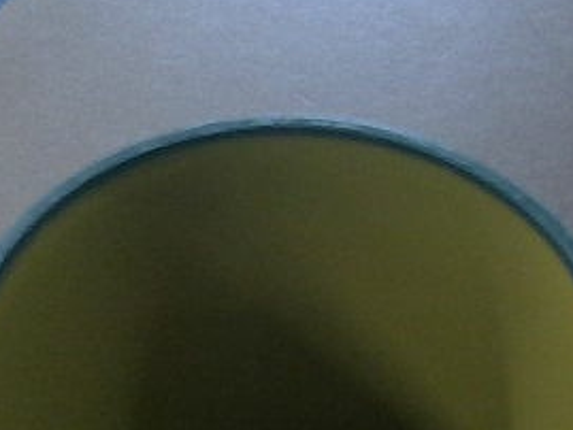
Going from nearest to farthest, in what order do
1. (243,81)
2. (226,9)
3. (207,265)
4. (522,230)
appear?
1. (522,230)
2. (207,265)
3. (243,81)
4. (226,9)

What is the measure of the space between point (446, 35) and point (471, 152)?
0.188 feet

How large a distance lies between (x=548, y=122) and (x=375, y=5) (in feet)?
0.25

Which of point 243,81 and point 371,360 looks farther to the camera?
point 243,81

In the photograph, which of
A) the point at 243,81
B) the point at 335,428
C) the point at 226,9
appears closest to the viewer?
the point at 335,428

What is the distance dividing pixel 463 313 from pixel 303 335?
1.19 inches

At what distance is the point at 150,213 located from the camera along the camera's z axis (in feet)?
0.49

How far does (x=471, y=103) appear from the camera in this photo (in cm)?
30.6

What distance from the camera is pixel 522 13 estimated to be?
0.34m

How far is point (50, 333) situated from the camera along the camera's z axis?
0.14 metres

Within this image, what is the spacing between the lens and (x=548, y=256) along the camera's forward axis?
0.14 m

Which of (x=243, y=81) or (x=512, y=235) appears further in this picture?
(x=243, y=81)

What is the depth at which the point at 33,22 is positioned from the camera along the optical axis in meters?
0.34

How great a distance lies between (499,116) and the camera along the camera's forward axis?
30.2 cm

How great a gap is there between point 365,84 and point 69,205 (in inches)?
7.43

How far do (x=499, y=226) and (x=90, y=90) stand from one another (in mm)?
196

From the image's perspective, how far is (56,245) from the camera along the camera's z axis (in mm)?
137

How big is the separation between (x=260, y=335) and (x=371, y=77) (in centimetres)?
15.9

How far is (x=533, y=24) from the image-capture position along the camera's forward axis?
1.100 feet

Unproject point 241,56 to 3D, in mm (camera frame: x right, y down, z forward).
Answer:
(-15, -51, 323)

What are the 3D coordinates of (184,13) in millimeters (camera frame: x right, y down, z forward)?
(-35, -68, 339)

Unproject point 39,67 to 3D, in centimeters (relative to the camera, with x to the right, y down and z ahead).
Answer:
(-7.9, -4.7, 31.9)

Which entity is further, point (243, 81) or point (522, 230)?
point (243, 81)
